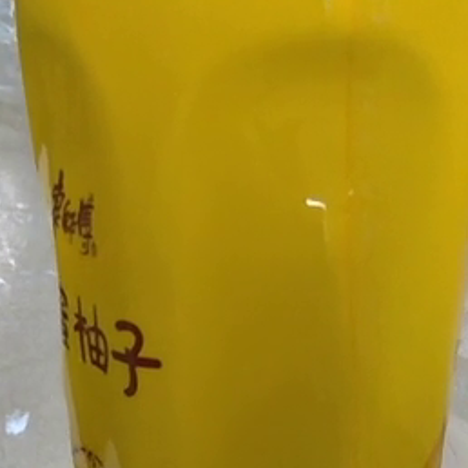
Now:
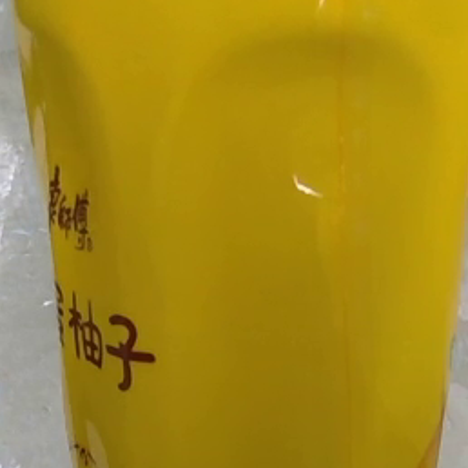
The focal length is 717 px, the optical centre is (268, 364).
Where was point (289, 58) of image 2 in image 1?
moved
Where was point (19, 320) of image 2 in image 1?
[49, 355]
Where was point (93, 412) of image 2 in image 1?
on the gripper
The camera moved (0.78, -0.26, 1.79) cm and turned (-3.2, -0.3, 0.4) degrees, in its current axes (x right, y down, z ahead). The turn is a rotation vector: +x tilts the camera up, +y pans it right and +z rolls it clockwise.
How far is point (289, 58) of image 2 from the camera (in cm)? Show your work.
In image 1: it moved, so can't triangulate
Depth ≈ 5.2 cm
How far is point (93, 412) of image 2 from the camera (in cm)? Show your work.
In image 1: it moves with the camera, so can't triangulate
Depth ≈ 6.9 cm
